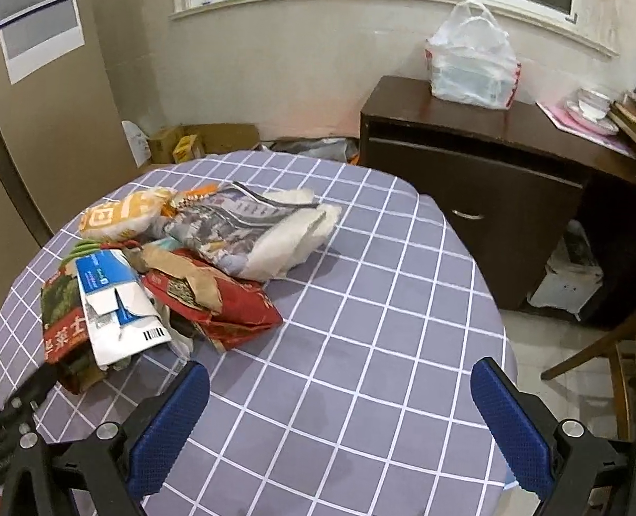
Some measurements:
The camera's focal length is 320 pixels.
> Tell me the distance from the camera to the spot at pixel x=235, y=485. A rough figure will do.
Roughly 161 millimeters.
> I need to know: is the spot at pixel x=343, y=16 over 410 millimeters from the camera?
Yes.
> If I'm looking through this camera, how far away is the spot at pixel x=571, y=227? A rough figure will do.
Roughly 963 millimeters.
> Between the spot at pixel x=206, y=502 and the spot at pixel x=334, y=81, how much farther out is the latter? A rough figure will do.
Roughly 869 millimeters.
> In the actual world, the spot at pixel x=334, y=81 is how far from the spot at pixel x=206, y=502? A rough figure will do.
Roughly 1171 millimeters.
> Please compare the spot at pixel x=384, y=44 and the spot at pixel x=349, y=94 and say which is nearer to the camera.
The spot at pixel x=384, y=44.
